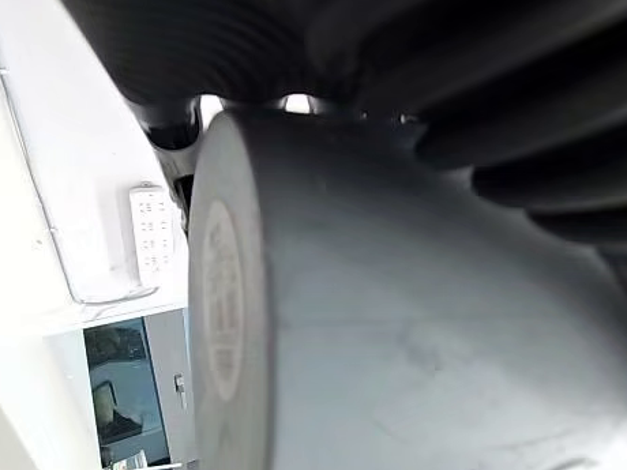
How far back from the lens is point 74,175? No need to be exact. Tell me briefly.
The depth is 0.74 meters.
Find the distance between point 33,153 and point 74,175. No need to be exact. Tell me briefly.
0.07 meters
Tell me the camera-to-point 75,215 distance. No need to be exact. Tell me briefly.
About 0.78 meters.
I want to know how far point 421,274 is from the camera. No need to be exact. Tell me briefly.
It's 0.06 meters away.
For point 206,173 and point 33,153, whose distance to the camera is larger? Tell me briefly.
That's point 33,153.
